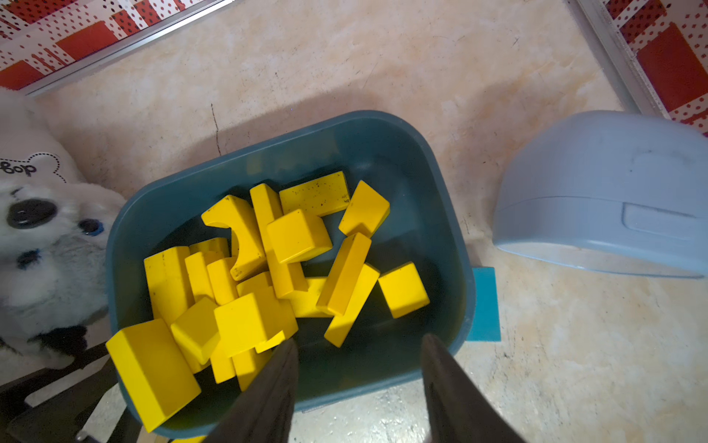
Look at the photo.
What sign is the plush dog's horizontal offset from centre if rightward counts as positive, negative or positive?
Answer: Negative.
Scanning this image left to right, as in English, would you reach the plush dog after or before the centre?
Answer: Before.
